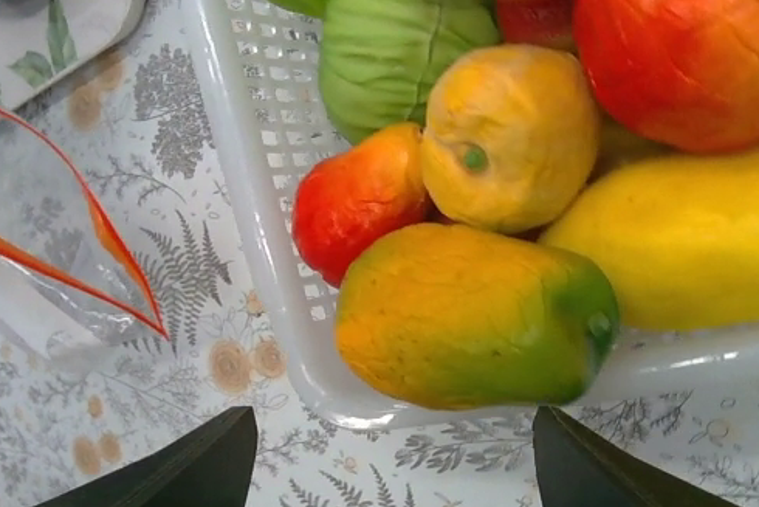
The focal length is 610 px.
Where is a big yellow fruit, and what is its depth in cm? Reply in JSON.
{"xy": [513, 121], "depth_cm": 17.5}
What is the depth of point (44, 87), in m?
0.48
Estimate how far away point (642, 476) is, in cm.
9.9
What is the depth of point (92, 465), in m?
0.55
